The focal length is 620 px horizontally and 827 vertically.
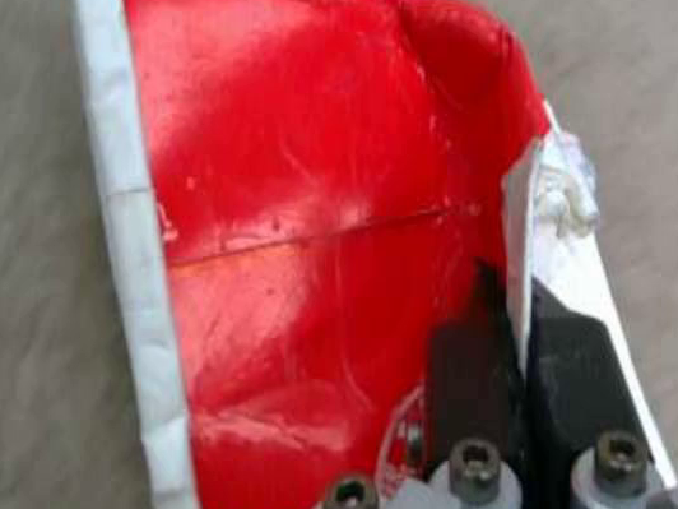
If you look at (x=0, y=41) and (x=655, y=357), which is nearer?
(x=0, y=41)

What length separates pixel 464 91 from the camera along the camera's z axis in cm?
14.5

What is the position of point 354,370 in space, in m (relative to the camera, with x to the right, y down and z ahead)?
(0.004, 0.018, 0.130)

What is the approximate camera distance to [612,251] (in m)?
0.19

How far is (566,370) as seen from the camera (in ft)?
0.34

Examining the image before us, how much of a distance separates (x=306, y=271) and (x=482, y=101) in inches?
2.01

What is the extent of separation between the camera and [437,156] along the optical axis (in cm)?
14.4

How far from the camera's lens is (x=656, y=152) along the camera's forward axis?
208 mm

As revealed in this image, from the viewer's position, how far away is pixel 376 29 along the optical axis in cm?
14.5

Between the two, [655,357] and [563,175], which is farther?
[655,357]

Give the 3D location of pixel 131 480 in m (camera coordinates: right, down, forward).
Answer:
(-0.039, 0.032, 0.124)

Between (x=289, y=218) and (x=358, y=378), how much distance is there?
2.8 cm

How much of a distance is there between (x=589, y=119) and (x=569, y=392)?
12.0 cm

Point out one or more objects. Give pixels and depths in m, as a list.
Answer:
- flat red snack packet [296,271]: 0.129 m

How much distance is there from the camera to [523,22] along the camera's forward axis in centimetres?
19.7

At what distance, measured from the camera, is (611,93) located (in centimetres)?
20.6

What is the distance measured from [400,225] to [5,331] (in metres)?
0.08

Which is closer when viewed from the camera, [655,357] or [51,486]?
[51,486]
